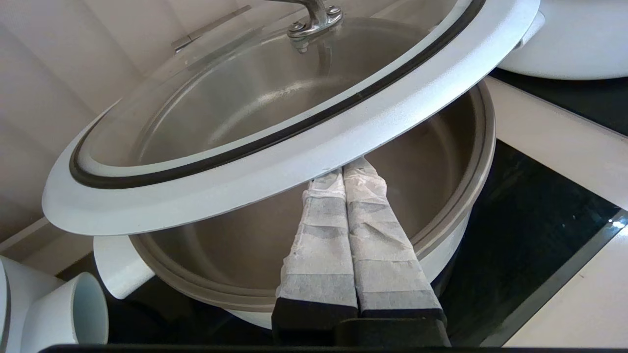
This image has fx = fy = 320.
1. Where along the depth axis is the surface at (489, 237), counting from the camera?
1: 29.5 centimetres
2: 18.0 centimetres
1: 29.5 centimetres
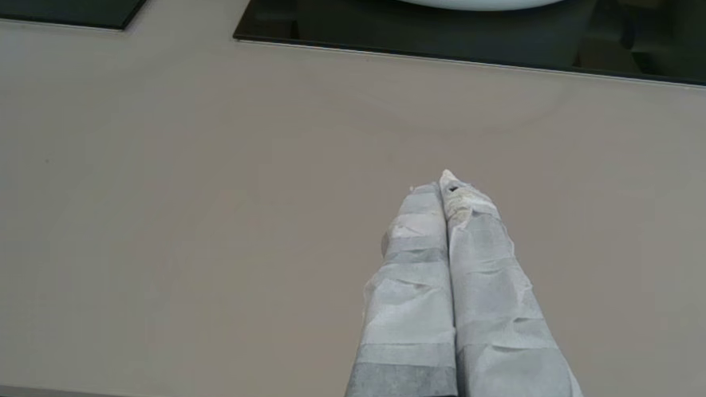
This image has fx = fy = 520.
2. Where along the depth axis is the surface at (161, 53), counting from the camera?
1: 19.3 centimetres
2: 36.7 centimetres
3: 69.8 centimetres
2: 36.7 centimetres
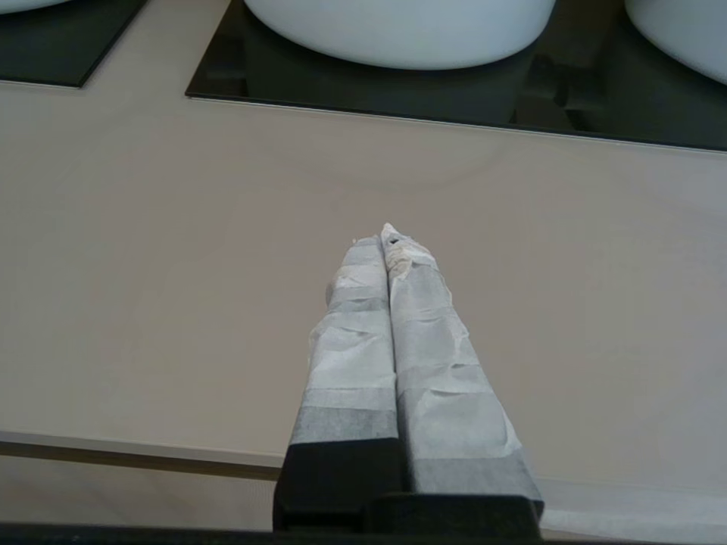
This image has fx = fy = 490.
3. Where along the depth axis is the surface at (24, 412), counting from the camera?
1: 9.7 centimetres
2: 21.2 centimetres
2: 21.2 centimetres
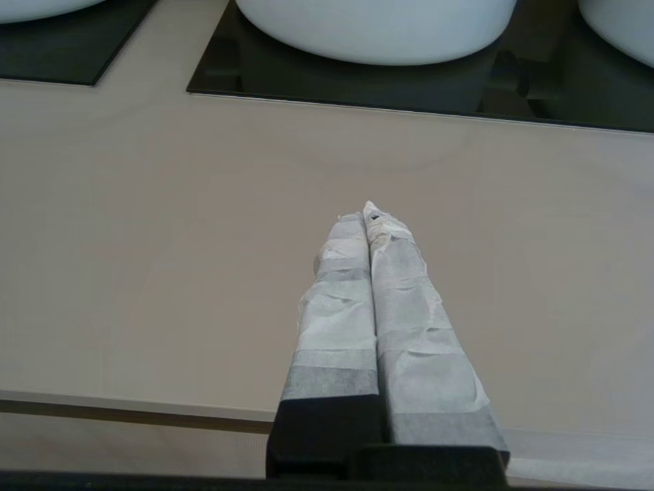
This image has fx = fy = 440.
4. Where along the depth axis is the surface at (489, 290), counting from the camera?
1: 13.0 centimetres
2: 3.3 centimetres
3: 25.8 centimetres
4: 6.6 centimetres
3: 25.8 centimetres
